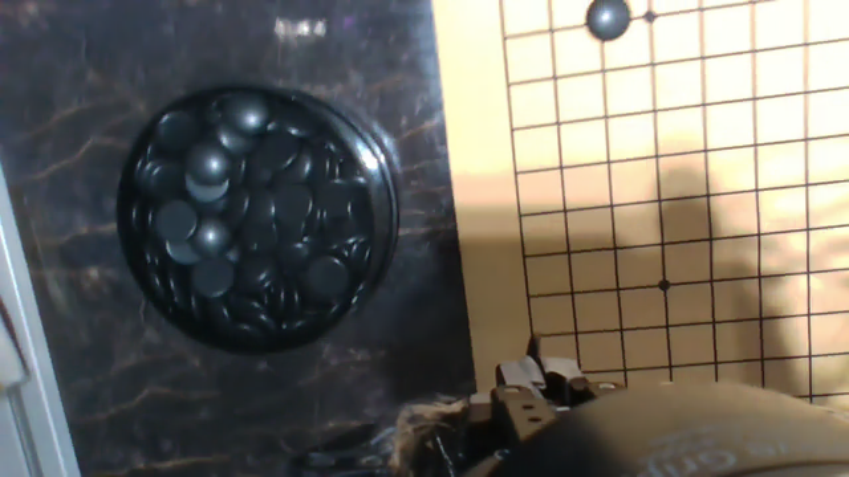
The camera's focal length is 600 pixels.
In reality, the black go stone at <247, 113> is 2 centimetres wide.
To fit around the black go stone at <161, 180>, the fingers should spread 2 centimetres.
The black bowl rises 5 centimetres from the tabletop.
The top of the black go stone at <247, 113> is 5 centimetres above the tabletop.
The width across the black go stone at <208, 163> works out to 2 centimetres.
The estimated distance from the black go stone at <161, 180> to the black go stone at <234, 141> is 4 centimetres.
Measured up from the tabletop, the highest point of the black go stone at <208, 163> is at 5 centimetres.
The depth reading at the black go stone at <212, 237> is 30 centimetres.
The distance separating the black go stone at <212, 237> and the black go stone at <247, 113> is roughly 6 centimetres.
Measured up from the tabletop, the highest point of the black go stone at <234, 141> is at 5 centimetres.
